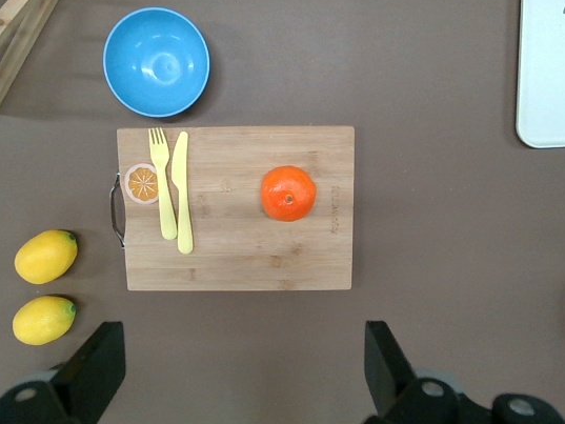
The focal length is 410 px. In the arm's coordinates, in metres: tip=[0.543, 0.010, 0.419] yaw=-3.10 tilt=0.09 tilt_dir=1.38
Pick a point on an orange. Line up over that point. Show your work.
Orange: pixel (287, 186)
Spot straight below the gripper: (269, 172)
Gap right in the picture ≈ 0.022 m
Gap up in the picture ≈ -0.014 m
Picture right, in the arm's axes = (cos(yaw), sin(yaw)) = (cos(-3.10), sin(-3.10)) = (-0.999, -0.042)
Picture up, in the arm's axes = (-sin(yaw), cos(yaw)) = (0.042, -0.999)
Move = gap right × picture right + gap up × picture up = 0.022 × (-0.999, -0.042) + (-0.014) × (0.042, -0.999) = (-0.023, 0.013) m
Target = tip + move = (0.543, 0.010) + (-0.023, 0.013) = (0.520, 0.023) m
Distance to move = √((-0.023)² + 0.013²) = 0.026 m
Lined up before the move (within 0.02 m)? 0.026 ≥ 0.02, so no
